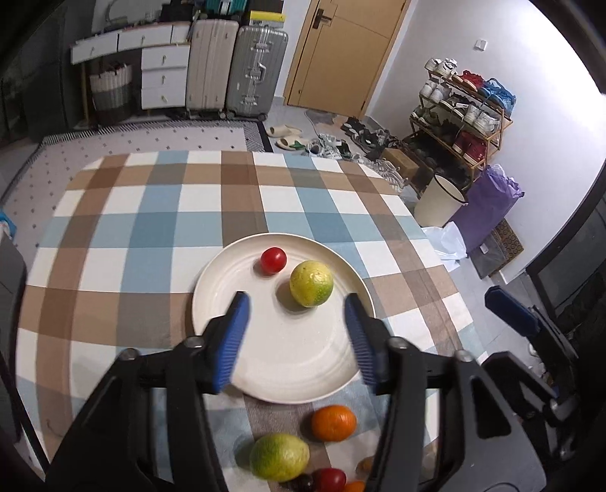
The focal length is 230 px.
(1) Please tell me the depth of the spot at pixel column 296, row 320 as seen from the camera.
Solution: 24.5 cm.
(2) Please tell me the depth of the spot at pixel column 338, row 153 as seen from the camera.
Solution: 134.3 cm.
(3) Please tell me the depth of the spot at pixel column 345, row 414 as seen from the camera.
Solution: 16.1 cm.
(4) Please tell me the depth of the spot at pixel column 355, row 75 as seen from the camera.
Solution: 189.1 cm.
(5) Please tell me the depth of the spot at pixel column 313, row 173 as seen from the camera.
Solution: 45.8 cm.
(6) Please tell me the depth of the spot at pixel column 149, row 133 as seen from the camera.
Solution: 118.3 cm.
